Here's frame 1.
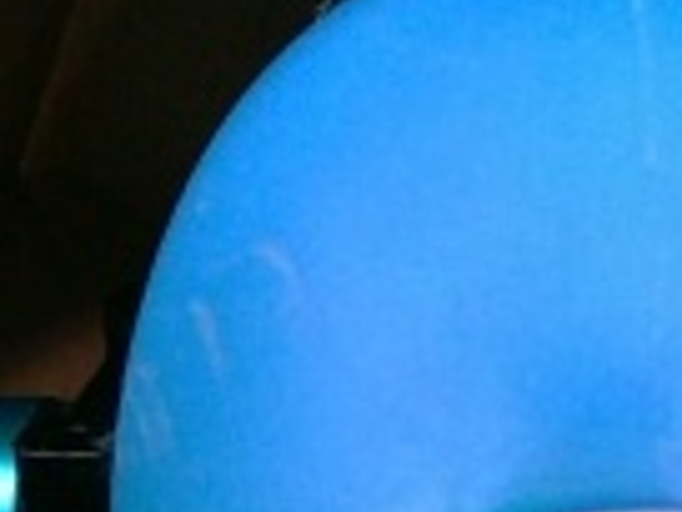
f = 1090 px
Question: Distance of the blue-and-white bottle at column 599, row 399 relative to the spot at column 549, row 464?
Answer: 0.5 centimetres

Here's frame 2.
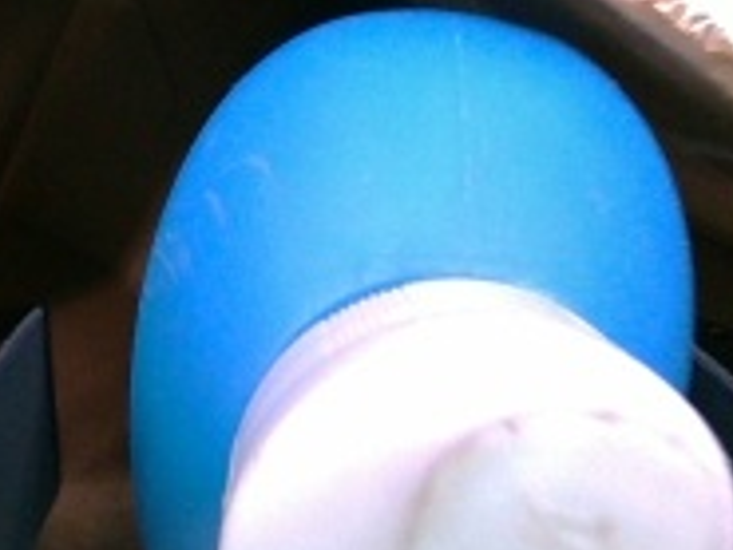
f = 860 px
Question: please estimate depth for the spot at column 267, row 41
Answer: 22.7 centimetres

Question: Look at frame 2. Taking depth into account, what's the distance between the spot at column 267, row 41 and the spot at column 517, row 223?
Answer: 17.0 centimetres

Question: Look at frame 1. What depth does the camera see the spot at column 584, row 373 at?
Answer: 7.0 centimetres

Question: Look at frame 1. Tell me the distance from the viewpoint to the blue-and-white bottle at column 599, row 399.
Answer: 6.9 centimetres

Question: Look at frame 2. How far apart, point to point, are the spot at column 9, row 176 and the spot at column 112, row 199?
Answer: 2.8 centimetres

